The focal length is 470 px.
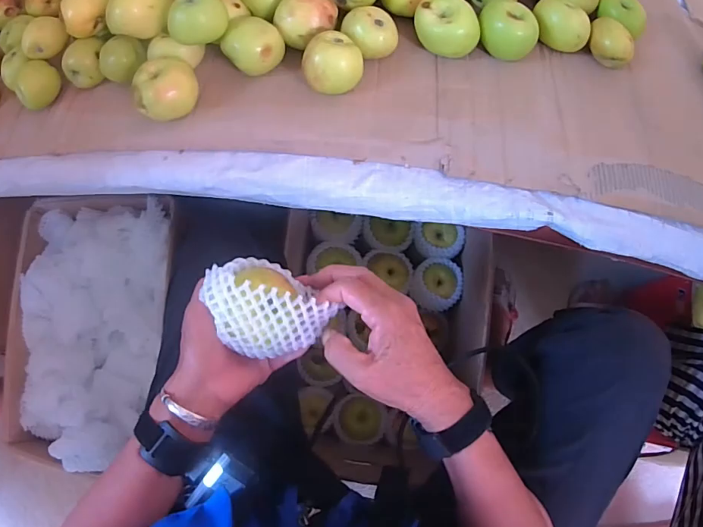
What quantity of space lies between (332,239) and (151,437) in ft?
1.54

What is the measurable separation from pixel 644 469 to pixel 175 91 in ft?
3.29

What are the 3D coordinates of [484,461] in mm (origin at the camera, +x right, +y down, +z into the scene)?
(103, 141, 313)

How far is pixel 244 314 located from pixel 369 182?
0.18 meters

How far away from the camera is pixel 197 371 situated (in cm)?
32.5

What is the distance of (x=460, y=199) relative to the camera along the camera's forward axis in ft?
1.37

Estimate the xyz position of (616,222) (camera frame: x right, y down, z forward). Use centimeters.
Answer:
(26.7, -4.6, 40.9)

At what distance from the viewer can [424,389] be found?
1.060ft

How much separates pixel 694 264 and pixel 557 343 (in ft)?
0.67

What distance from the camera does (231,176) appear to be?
0.43 m

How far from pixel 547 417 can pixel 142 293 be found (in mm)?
549

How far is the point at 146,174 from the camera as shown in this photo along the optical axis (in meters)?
0.43

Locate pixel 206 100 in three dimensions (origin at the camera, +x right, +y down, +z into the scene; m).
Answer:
(-0.142, -0.169, 0.440)

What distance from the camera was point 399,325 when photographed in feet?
1.06

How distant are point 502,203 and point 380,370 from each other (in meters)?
0.20

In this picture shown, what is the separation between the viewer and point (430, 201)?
42.0 cm

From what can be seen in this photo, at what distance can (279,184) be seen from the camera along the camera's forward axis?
1.398 ft

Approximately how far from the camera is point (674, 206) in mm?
411
